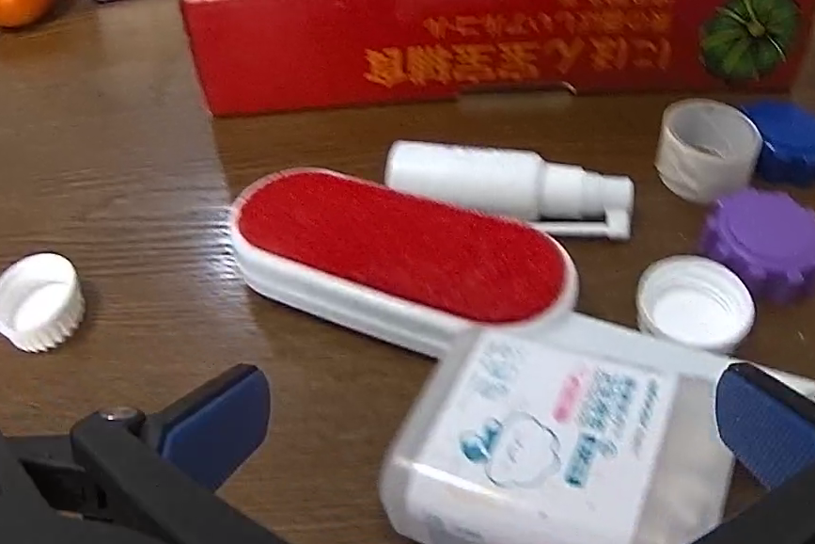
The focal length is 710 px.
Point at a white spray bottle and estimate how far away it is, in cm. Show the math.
Position in the image: (509, 182)
Endpoints: (388, 152), (631, 217)
Size in the image = sqrt((631 - 388)^2 + (217 - 152)^2) = 252 px
Physical size: about 10.0 cm
Depth = focal length * physical size / size in the image = 710 * 10.0 / 252 = 28.2 cm
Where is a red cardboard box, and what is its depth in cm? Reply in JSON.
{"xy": [499, 40], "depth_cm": 33.6}
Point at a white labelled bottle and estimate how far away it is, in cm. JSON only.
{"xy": [546, 464], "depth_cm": 16.1}
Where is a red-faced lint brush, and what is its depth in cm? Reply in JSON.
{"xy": [405, 257], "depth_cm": 23.3}
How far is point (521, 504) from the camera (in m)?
0.154
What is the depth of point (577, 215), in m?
0.278
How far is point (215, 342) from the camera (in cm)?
23.9
